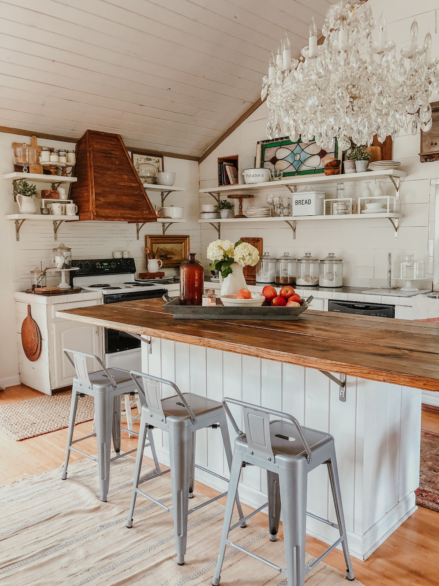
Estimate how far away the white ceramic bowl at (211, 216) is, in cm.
555.1
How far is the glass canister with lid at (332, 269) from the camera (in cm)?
448.4
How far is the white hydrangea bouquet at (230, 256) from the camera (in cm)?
251.4
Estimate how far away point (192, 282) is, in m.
2.52
